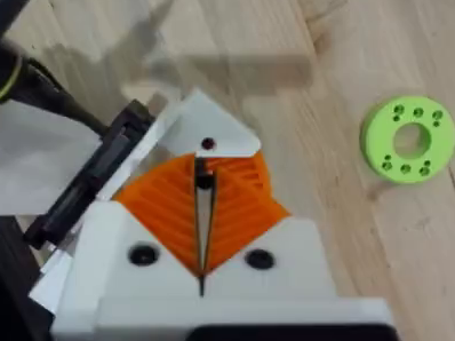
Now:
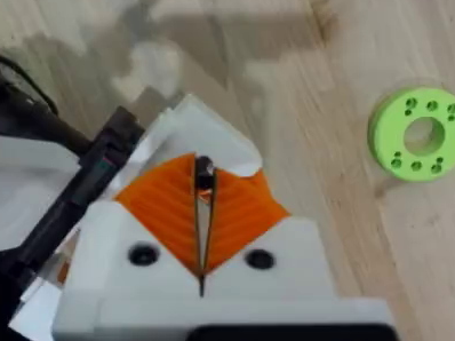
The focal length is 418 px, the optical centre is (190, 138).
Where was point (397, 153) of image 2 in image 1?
[387, 157]
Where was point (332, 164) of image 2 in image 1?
[327, 167]
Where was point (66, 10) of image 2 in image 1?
[84, 24]
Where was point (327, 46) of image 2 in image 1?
[320, 58]
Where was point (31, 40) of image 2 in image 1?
[50, 50]
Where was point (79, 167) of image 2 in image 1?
[100, 143]
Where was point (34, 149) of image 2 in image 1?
[65, 122]
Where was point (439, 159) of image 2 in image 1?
[427, 162]
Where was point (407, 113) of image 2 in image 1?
[395, 119]
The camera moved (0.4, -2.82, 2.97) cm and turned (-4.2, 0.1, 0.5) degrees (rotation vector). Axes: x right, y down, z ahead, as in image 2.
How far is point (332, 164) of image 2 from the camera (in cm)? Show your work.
Same point in image 1: (327, 167)
Lens distortion: small
Without the rotation = (327, 167) rotated by (4.2, -0.1, -0.5) degrees = (326, 135)
Shift in y = 135 - 164 = -29 px
Pixels from centre = 135 - 138 = -3 px
Depth = (focal length · move down - pixels from centre · move ahead) / shift = (418 · (-2.82) - (-3) · 2.97) / (-29) = (-1178.76 - (-8.91)) / (-29) = -1169.85 / (-29) = 40.3 cm
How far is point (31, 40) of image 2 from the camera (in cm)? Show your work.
Same point in image 1: (50, 50)
Lens distortion: small
Without the rotation = (50, 50) rotated by (4.2, -0.1, -0.5) degrees = (46, 19)
Shift in y = 19 - 40 = -21 px
Pixels from centre = 19 - 138 = -119 px
Depth = (focal length · move down - pixels from centre · move ahead) / shift = (418 · (-2.82) - (-119) · 2.97) / (-21) = (-1178.76 - (-353.43)) / (-21) = -825.33 / (-21) = 39.3 cm
